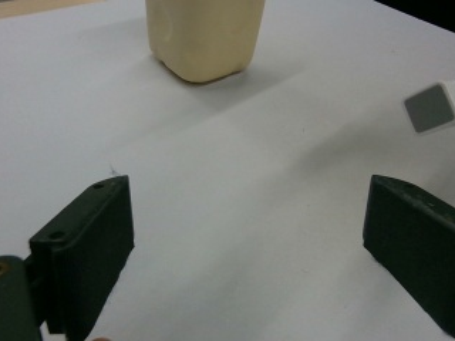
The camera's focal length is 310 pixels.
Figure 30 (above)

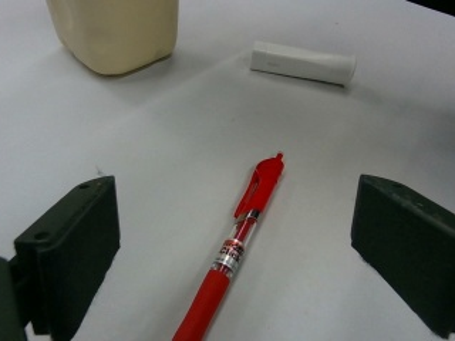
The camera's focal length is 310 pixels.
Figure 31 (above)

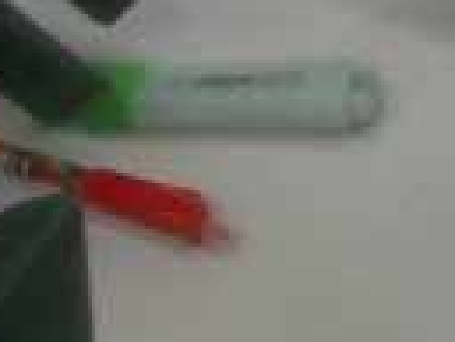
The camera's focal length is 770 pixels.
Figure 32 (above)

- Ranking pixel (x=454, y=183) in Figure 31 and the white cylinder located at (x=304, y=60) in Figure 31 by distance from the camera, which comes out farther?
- the white cylinder located at (x=304, y=60) in Figure 31
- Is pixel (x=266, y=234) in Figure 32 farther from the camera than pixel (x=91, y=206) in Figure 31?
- yep
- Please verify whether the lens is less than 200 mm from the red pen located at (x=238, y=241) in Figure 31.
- yep
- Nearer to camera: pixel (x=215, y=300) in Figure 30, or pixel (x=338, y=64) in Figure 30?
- pixel (x=215, y=300) in Figure 30
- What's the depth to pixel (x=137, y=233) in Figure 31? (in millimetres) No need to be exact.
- approx. 165 mm
